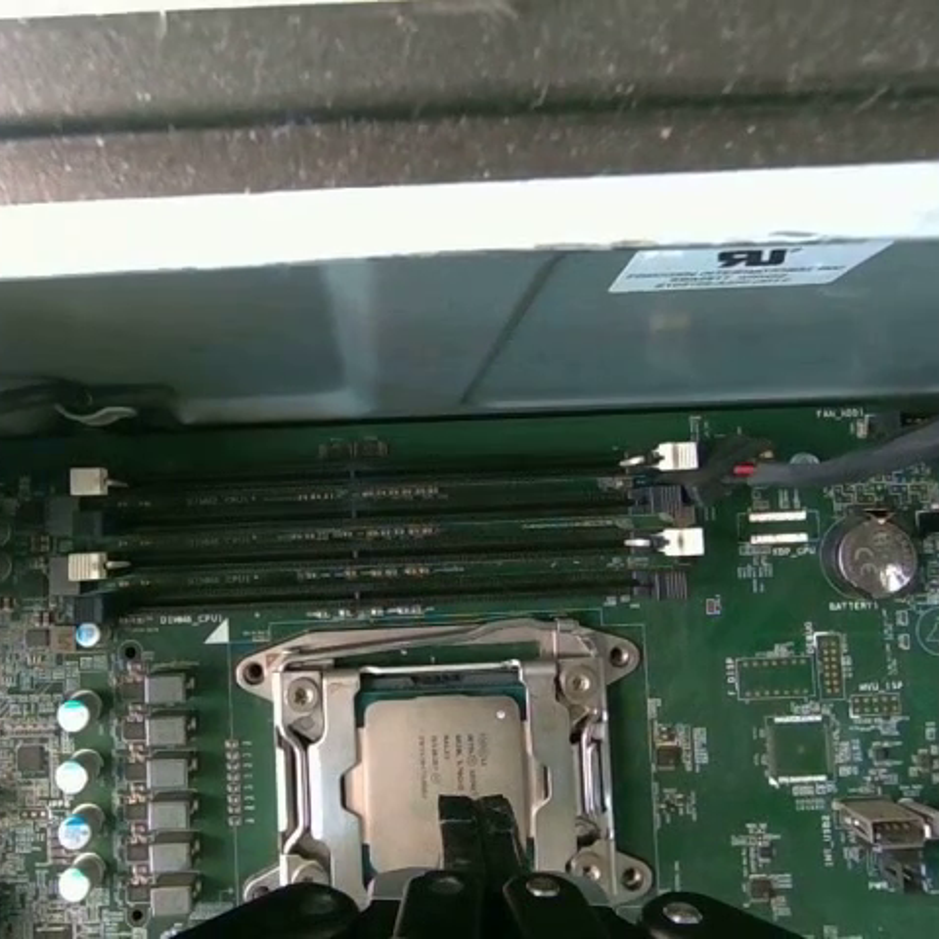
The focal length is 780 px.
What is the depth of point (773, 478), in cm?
17.0
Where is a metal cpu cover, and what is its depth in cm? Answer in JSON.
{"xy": [380, 734], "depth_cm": 19.1}
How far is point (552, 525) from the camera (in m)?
0.200
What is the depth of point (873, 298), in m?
0.113
